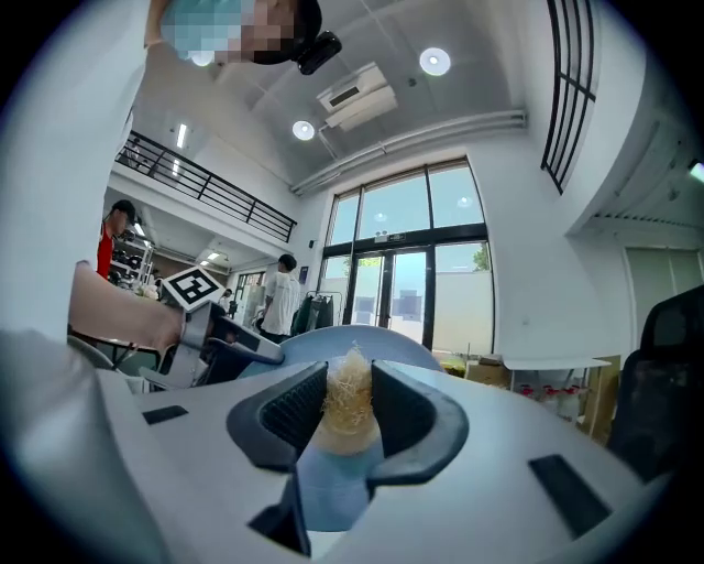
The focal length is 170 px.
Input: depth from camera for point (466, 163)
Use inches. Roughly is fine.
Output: 99 in.
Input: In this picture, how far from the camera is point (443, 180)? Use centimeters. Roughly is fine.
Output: 276 cm.
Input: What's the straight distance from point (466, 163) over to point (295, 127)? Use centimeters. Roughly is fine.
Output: 369 cm.
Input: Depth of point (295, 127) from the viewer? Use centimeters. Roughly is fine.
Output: 279 cm.
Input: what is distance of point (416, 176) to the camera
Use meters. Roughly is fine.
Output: 3.13 m.
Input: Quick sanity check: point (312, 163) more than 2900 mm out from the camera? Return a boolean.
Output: True
